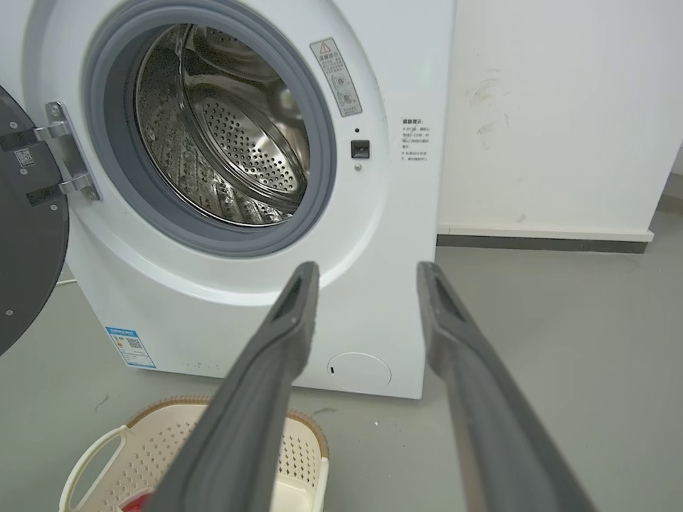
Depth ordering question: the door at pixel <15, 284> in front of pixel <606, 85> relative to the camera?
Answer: Yes
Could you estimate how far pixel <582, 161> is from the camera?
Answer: 35.1 in
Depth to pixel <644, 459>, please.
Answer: 20.9 in
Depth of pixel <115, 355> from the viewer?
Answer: 32.6 in
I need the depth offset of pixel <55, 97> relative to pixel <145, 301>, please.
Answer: -6.2 in
